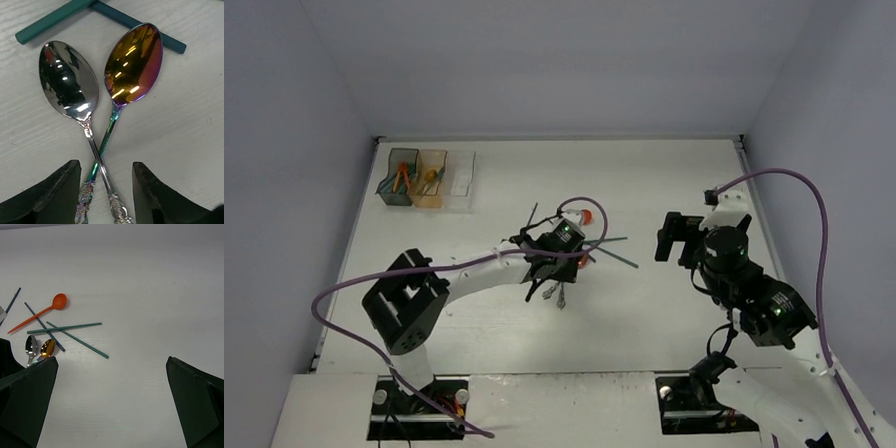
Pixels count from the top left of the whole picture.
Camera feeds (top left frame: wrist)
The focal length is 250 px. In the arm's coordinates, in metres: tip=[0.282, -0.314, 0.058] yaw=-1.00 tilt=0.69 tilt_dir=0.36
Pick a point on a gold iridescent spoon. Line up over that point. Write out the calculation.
Gold iridescent spoon: pixel (134, 64)
Spot straight below the gripper: (100, 152)
Gap right in the image ~ 0.019 m
Gap up in the image ~ 0.060 m
Image right, in the arm's axes = (cos(yaw), sin(yaw)) = (cos(-1.00), sin(-1.00)) = (0.540, -0.841)
Image up, in the arm's axes = (-sin(yaw), cos(yaw)) = (0.841, 0.540)
Move = gap right * image right + gap up * image up = 0.019 * (0.540, -0.841) + 0.060 * (0.841, 0.540) = (0.061, 0.016) m
New position = tip + move = (0.282, -0.314) + (0.061, 0.016) = (0.343, -0.298) m
Length of the move = sqrt(0.061**2 + 0.016**2) = 0.063 m
Already lined up (within 0.02 m)? 0.063 >= 0.02, so no
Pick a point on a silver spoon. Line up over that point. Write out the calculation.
Silver spoon: pixel (67, 83)
Spot straight below the gripper: (100, 152)
Gap right in the image ~ -0.021 m
Gap up in the image ~ 0.048 m
Image right, in the arm's axes = (cos(yaw), sin(yaw)) = (cos(-1.00), sin(-1.00)) = (0.540, -0.841)
Image up, in the arm's axes = (-sin(yaw), cos(yaw)) = (0.841, 0.540)
Move = gap right * image right + gap up * image up = -0.021 * (0.540, -0.841) + 0.048 * (0.841, 0.540) = (0.029, 0.044) m
New position = tip + move = (0.282, -0.314) + (0.029, 0.044) = (0.311, -0.270) m
Length of the move = sqrt(0.029**2 + 0.044**2) = 0.053 m
Already lined up (within 0.02 m)? 0.053 >= 0.02, so no
